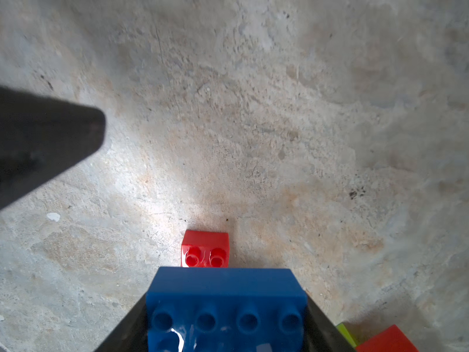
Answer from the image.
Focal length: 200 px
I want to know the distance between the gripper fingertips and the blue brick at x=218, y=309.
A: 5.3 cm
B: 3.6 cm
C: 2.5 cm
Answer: C
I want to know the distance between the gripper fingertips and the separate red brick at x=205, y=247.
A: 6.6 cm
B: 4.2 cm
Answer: B
